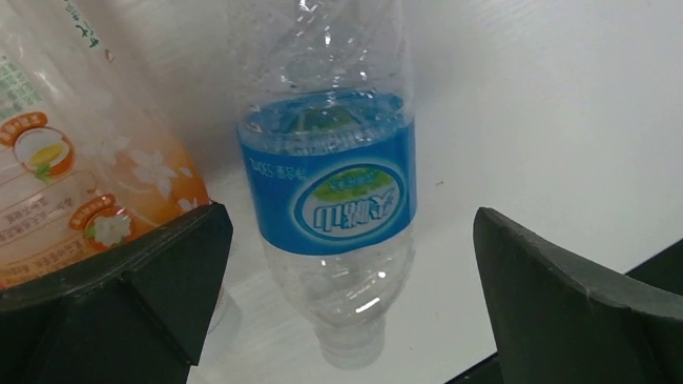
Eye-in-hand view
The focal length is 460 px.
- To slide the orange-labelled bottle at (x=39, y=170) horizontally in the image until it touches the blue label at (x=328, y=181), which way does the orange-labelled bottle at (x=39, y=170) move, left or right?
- right
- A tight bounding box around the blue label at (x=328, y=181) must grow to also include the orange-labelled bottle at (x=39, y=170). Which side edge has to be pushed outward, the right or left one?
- left
